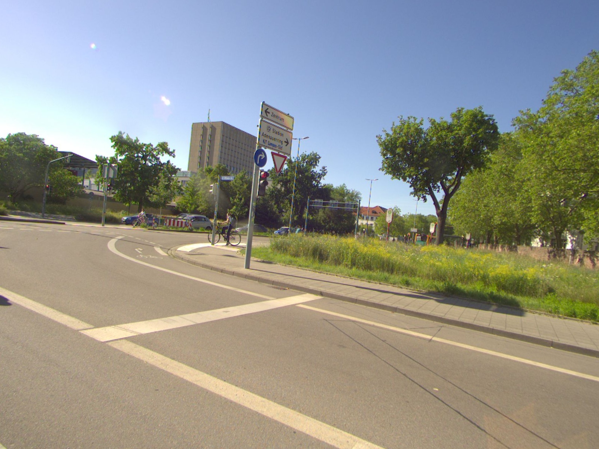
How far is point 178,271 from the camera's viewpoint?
1080 cm

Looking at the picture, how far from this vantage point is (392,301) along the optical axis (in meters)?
9.40

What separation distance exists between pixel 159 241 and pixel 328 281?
10562 millimetres

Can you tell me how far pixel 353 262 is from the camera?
1429cm

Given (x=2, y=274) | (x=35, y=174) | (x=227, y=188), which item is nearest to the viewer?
(x=2, y=274)

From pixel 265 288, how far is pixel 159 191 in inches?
1545

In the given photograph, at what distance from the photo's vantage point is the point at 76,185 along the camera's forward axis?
43650mm

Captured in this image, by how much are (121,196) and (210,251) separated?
144 feet

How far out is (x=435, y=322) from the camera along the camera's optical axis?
321 inches

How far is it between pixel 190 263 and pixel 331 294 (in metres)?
5.69

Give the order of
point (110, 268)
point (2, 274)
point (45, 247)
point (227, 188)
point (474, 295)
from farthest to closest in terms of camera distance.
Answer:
1. point (227, 188)
2. point (45, 247)
3. point (474, 295)
4. point (110, 268)
5. point (2, 274)

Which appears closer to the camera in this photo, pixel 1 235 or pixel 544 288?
pixel 544 288

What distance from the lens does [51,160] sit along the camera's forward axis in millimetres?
38549

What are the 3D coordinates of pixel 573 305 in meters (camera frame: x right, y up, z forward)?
(7.17, -2.06, 9.84)

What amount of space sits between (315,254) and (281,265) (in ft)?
6.10

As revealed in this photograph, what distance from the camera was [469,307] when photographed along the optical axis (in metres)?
9.67

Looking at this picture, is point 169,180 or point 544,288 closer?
point 544,288

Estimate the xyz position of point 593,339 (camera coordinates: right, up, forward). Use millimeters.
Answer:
(6014, -2265, 7692)

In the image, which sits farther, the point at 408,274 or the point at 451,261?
the point at 451,261

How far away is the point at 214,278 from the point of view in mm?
10183

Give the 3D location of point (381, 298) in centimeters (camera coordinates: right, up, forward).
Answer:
(212, -185, 962)

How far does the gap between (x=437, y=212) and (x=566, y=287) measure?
623 inches

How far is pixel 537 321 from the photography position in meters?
8.83
